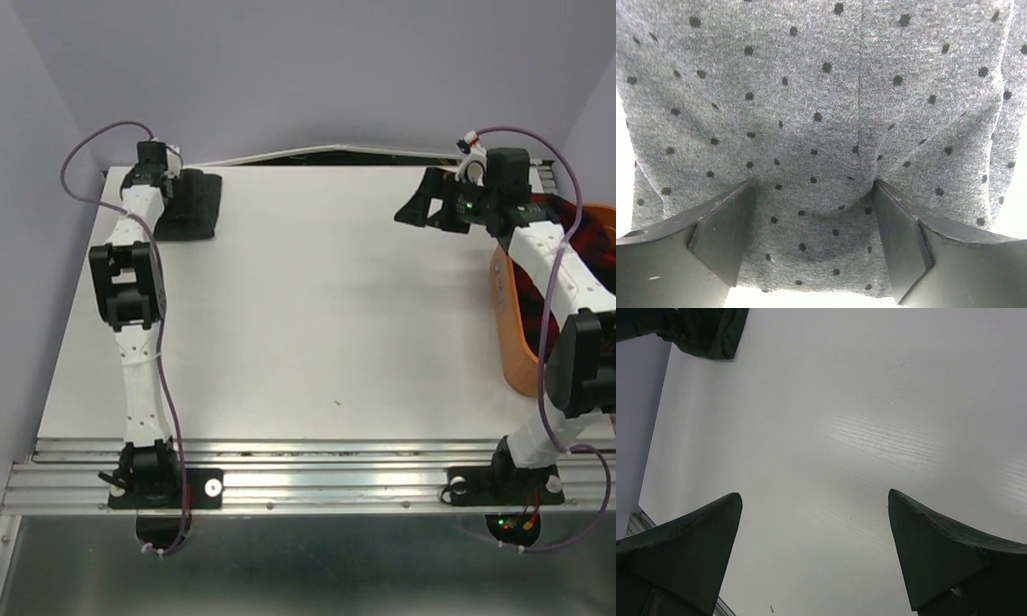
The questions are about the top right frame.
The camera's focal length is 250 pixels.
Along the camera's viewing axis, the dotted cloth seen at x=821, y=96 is 4.6 inches out.
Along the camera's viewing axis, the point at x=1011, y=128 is 5.1 inches out.
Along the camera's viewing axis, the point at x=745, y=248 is 5.2 inches out.
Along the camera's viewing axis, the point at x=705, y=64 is 4.6 inches out.
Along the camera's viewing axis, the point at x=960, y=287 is 2.6 inches out.
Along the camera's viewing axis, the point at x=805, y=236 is 5.5 inches out.
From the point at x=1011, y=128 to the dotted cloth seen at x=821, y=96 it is 3.9 inches.
